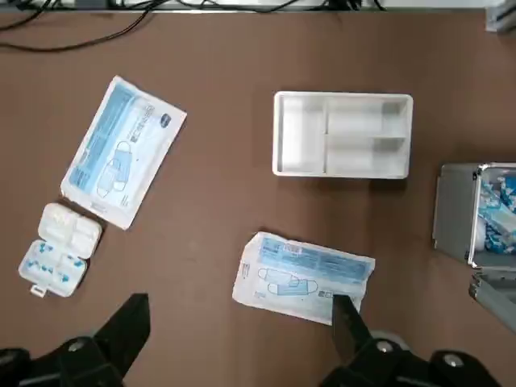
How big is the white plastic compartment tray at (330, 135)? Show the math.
Physical size ≈ 23.3 cm
Edge pixels: (274, 133), (409, 137)
Apparent size = √((409 - 274)² + (137 - 133)²) = 135 px
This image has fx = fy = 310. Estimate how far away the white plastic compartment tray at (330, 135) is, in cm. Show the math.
Distance = focal length · physical size / apparent size = 310 · 23.3 / 135 = 53.5 cm
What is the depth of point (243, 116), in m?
0.570
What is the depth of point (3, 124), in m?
0.579
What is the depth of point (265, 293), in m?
0.587
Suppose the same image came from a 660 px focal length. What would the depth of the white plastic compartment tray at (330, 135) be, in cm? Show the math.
Distance = focal length · physical size / apparent size = 660 · 23.3 / 135 = 113.9 cm
